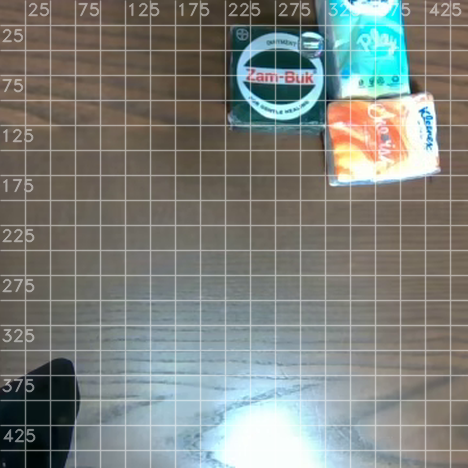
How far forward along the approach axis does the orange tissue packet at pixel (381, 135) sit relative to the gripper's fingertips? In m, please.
approx. 0.202m
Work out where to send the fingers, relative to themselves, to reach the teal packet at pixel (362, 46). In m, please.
right by 0.052m, up by 0.063m and forward by 0.222m
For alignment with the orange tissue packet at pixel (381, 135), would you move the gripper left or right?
right
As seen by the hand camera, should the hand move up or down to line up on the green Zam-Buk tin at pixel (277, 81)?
up
